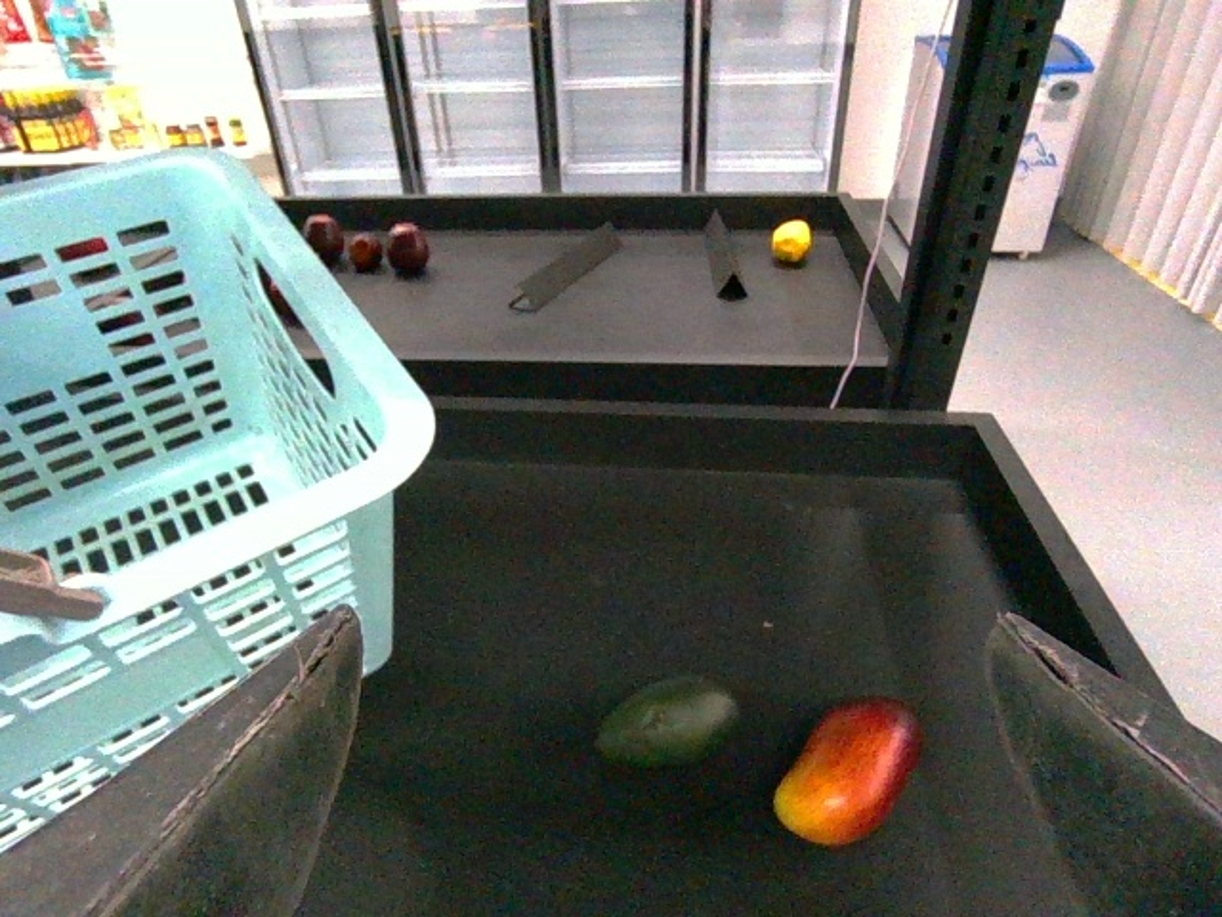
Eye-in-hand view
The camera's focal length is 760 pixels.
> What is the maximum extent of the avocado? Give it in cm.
9.3
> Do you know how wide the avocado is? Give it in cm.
5.3
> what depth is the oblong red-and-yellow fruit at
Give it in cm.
46.6
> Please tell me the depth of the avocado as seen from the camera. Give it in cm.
50.3
